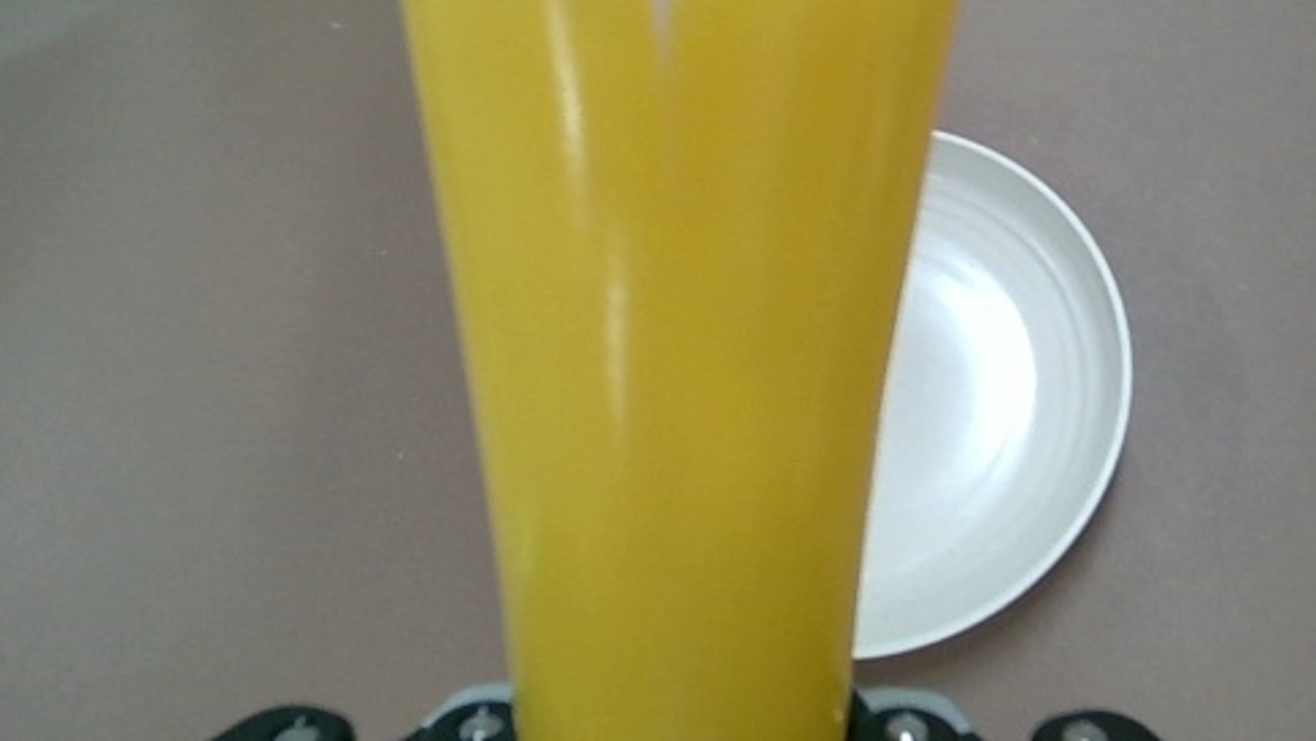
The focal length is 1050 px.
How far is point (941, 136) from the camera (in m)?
0.392
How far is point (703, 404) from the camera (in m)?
0.074
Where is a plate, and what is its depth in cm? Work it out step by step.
Position in the image: (1009, 374)
Edge pixels: (968, 625), (1044, 185)
Span in the image = √((1044 − 968)² + (625 − 185)²) = 447 px
True span ≈ 15.4 cm
Depth = focal length × true span ÷ span in the image = 1050 × 15.4 ÷ 447 = 36.2 cm
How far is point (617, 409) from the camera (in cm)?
7.3
